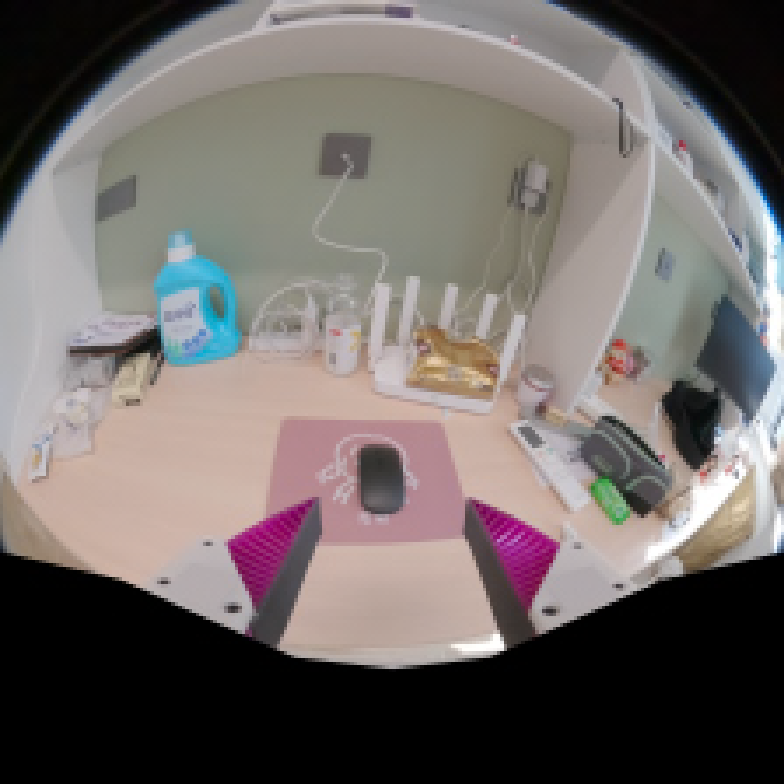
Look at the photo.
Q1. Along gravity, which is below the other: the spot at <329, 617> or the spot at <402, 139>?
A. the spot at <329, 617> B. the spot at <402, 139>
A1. A.

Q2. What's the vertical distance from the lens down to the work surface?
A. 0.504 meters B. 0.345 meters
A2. B.

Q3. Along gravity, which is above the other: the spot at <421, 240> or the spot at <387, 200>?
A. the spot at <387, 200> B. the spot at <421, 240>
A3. A.

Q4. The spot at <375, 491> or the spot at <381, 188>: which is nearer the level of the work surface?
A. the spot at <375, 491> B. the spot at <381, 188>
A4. A.

